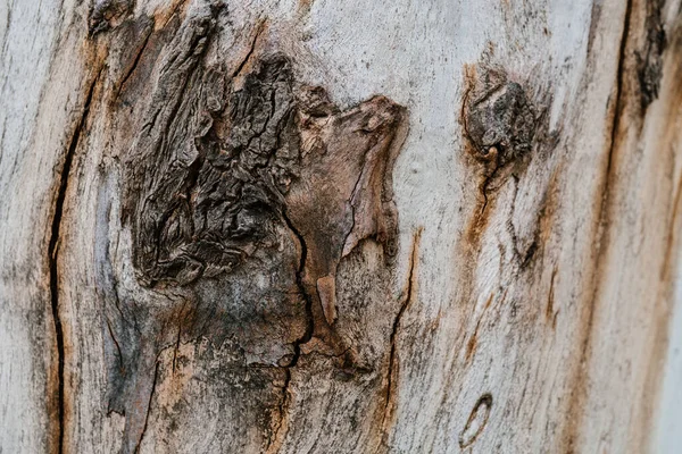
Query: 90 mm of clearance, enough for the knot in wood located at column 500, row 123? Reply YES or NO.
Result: YES
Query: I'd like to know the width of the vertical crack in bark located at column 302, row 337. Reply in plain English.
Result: That'd be about 4 mm.
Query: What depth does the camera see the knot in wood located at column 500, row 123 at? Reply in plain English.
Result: Roughly 618 mm from the viewpoint.
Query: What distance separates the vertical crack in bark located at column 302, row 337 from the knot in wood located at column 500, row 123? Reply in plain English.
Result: I'd say 178 mm.
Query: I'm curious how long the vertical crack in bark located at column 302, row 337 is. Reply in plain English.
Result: 139 mm, roughly.
